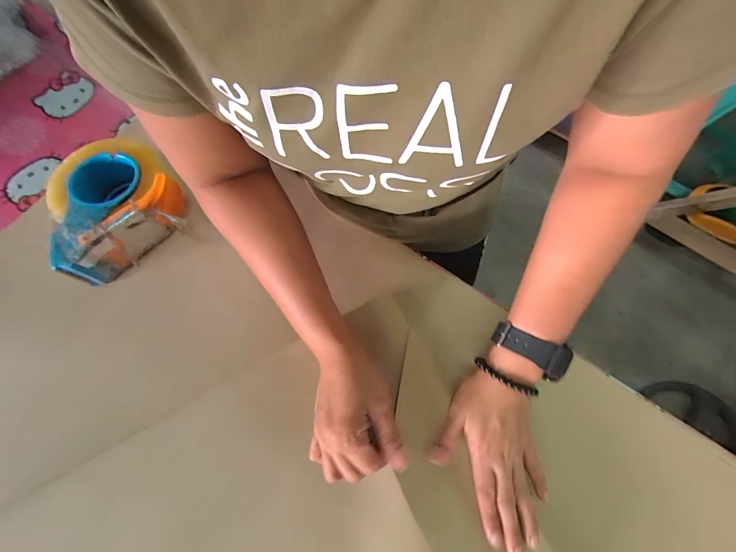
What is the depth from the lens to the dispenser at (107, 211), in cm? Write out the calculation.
Edge pixels: (110, 138), (110, 282)
True size across the view ~ 17.3 cm
Size in the image = 282 - 138 = 144 px
Focal length ~ 330 px
Distance = focal length * true size / size in the image = 330 * 17.3 / 144 = 39.6 cm
